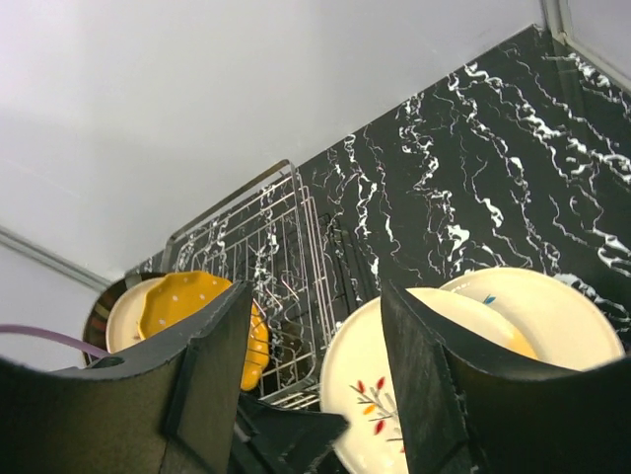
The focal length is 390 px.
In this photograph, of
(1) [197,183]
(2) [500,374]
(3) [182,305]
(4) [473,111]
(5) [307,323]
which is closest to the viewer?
(2) [500,374]

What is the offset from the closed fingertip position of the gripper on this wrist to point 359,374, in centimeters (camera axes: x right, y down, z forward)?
(4.0, 10.9, 22.4)

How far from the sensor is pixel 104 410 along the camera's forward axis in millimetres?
50

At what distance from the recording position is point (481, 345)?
0.09 m

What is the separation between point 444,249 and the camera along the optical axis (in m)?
0.52

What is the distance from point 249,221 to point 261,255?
121mm

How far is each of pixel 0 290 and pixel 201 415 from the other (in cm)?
104.0

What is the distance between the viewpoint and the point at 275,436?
0.32m

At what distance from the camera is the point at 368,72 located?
2.320 feet

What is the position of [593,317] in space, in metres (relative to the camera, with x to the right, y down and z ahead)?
(0.258, 0.072, 0.359)

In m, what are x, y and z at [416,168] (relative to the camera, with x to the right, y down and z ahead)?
(0.159, -0.119, 0.633)

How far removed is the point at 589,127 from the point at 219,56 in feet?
1.88

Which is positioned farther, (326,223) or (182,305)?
(326,223)

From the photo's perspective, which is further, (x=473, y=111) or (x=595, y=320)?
(x=473, y=111)

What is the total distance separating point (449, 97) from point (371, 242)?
1.013ft

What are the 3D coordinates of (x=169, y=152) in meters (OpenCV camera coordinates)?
(-0.309, -0.182, 0.791)

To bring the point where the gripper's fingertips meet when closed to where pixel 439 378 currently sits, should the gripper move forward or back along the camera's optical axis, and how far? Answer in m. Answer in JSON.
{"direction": "back", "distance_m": 0.071}

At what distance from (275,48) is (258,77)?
60 mm

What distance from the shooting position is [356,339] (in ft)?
1.27

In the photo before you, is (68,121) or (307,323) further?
(68,121)

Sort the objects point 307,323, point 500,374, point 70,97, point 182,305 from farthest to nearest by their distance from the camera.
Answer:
point 70,97
point 307,323
point 182,305
point 500,374

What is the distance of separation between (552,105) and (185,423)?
2.078 feet

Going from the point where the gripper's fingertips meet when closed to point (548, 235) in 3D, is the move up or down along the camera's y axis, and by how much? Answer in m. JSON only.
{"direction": "up", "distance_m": 0.026}

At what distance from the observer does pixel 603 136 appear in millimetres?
474

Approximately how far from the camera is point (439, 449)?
7.9 centimetres

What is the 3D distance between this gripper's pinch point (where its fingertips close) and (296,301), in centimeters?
48.2

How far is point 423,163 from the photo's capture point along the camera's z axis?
2.065 ft
